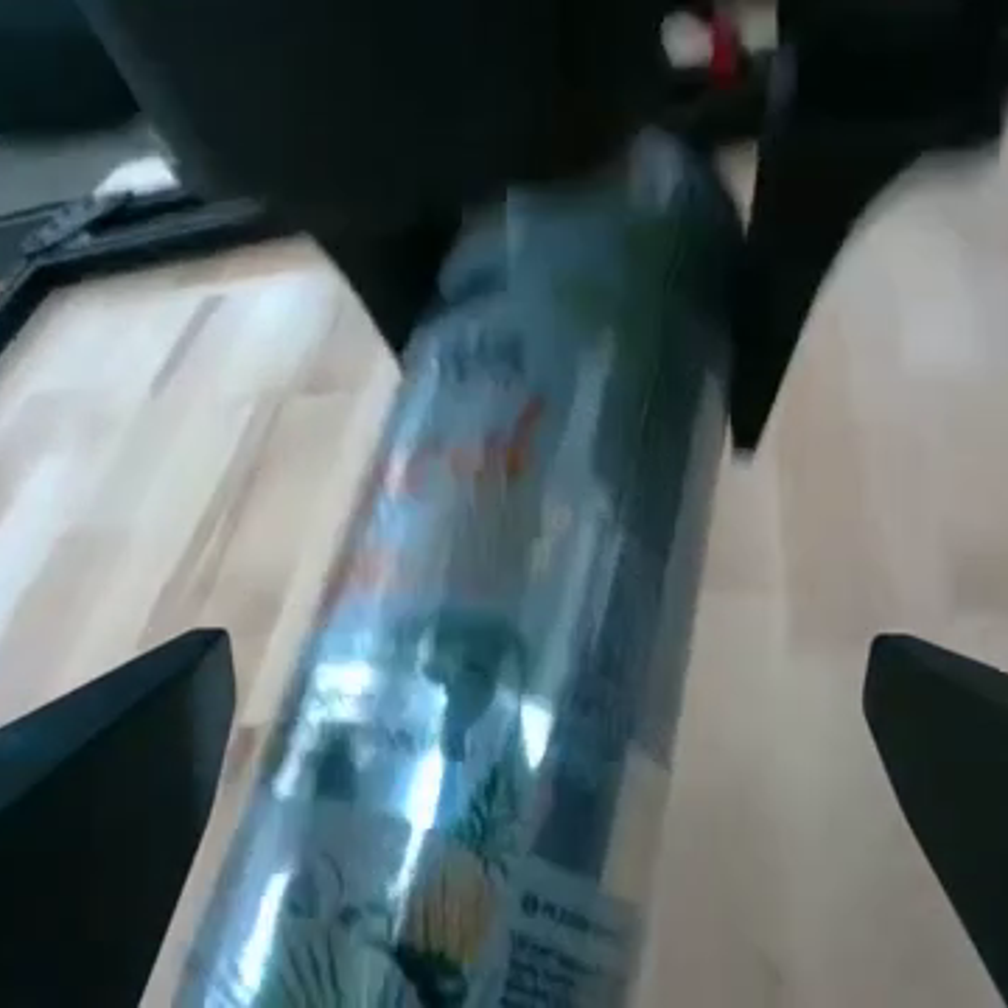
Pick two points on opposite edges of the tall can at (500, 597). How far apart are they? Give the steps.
Actual span ≈ 5.2 cm
Edge pixels: (345, 542), (684, 664)
Span in pixels = √((684 - 345)² + (664 - 542)²) = 360 px
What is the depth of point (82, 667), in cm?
34.1
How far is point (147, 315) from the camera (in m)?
0.52
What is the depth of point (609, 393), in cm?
13.4
